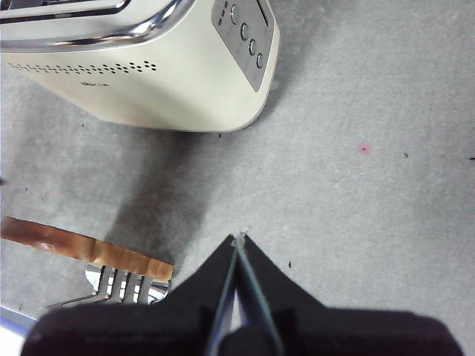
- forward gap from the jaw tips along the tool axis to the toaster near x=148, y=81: 0.165 m
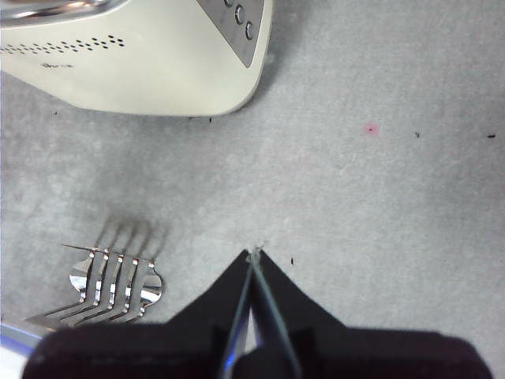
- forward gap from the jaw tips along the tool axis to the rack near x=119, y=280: 0.189 m
